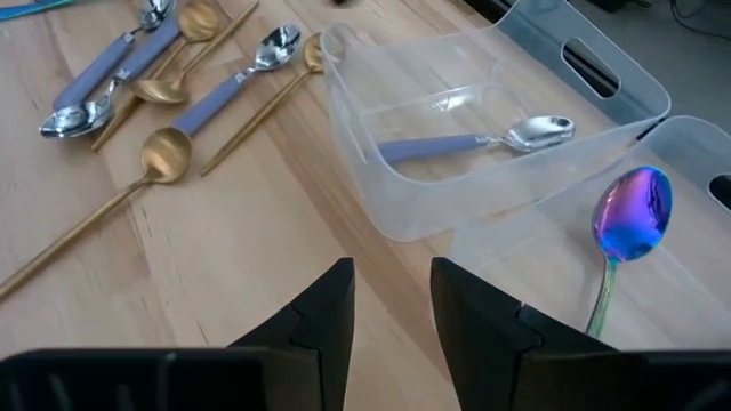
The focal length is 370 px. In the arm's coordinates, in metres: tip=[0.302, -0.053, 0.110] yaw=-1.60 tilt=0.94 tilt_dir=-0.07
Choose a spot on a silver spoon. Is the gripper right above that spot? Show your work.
Silver spoon: at (85, 115)
Where the gripper would land: (369, 354)
Error right in the picture ≈ -0.210 m
Error up in the picture ≈ 0.157 m
Picture right, in the arm's axes = (cos(yaw), sin(yaw)) = (cos(-1.60), sin(-1.60)) = (-0.029, -1.000)
Picture up, in the arm's axes = (-sin(yaw), cos(yaw)) = (1.000, -0.029)
Move = error right × picture right + error up × picture up = -0.210 × (-0.029, -1.000) + 0.157 × (1.000, -0.029) = (0.163, 0.205) m
Target = tip + move = (0.302, -0.053) + (0.163, 0.205) = (0.465, 0.152) m
Distance to move = √(0.163² + 0.205²) = 0.262 m
Lined up (within 0.02 m)? 0.262 ≥ 0.02, so no
